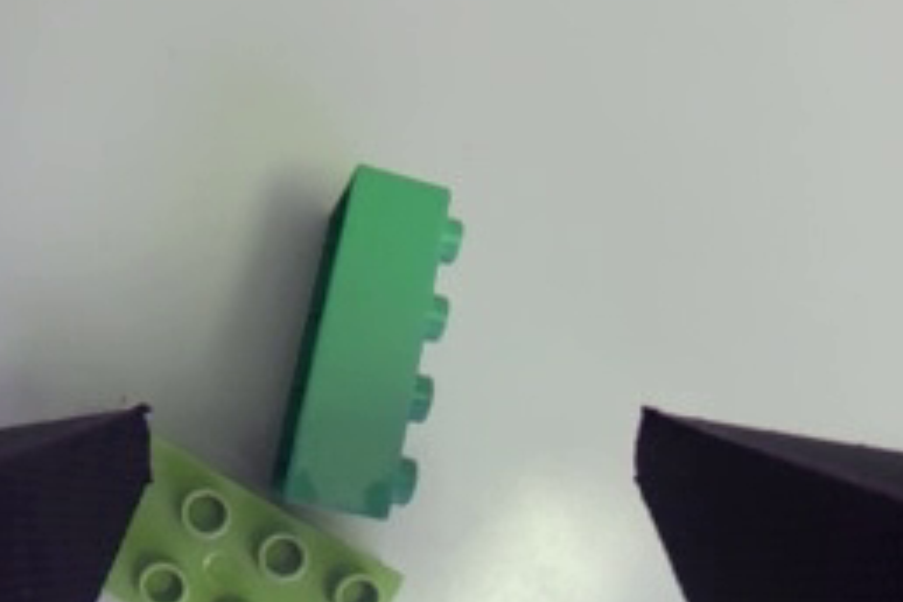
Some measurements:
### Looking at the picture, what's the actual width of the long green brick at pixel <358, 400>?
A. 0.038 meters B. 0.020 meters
B. 0.020 meters

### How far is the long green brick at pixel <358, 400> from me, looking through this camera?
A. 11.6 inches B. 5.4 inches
B. 5.4 inches

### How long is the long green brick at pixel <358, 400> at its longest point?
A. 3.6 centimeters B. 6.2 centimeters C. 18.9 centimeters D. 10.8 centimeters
B. 6.2 centimeters

